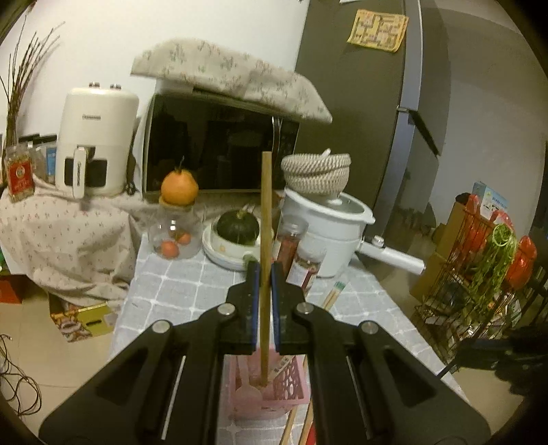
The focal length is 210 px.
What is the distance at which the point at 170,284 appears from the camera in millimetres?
367

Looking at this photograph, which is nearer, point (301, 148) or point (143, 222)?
point (143, 222)

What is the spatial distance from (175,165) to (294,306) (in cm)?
47.9

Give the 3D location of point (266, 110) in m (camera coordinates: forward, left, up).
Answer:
(0.545, -0.003, 0.299)

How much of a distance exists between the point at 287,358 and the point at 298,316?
0.17m

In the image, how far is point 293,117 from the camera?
60.6cm

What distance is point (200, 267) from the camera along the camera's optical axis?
0.44m

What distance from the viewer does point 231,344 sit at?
0.07 metres

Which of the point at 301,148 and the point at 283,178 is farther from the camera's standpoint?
the point at 301,148

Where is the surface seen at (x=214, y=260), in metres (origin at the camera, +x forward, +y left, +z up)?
(0.454, 0.112, -0.099)

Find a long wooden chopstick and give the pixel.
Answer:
(265,212)

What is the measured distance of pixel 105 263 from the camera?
0.44m

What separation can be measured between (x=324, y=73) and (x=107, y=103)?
81.6 centimetres

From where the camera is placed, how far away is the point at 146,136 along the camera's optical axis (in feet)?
1.36

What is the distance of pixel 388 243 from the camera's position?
0.74m

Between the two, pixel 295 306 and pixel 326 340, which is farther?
pixel 295 306

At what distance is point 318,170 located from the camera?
440mm

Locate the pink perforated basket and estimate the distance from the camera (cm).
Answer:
[288,383], 18.2 cm

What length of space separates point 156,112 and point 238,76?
0.22 metres
